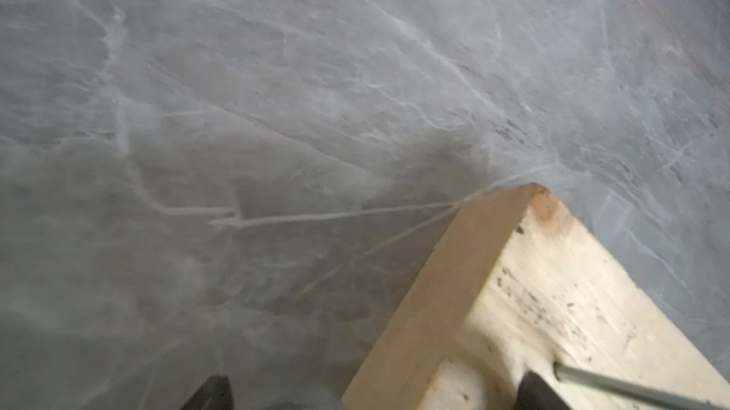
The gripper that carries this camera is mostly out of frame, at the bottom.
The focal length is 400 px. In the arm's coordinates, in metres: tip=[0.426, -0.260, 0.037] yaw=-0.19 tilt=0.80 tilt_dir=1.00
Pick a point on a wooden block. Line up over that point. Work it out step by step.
Wooden block: pixel (519, 296)
Going straight down, the gripper lands at: (335, 375)
Offset right in the picture ≈ 0.037 m
Offset up in the picture ≈ 0.022 m
Picture right, in the arm's axes = (cos(yaw), sin(yaw)) = (cos(-0.19), sin(-0.19)) = (0.982, -0.189)
Picture up, in the arm's axes = (-sin(yaw), cos(yaw)) = (0.189, 0.982)
Move = offset right × picture right + offset up × picture up = 0.037 × (0.982, -0.189) + 0.022 × (0.189, 0.982) = (0.040, 0.015) m
New position = tip + move = (0.426, -0.260) + (0.040, 0.015) = (0.466, -0.245) m
Distance to move = √(0.040² + 0.015²) = 0.043 m
Lined up before the move (within 0.02 m)? 0.043 ≥ 0.02, so no
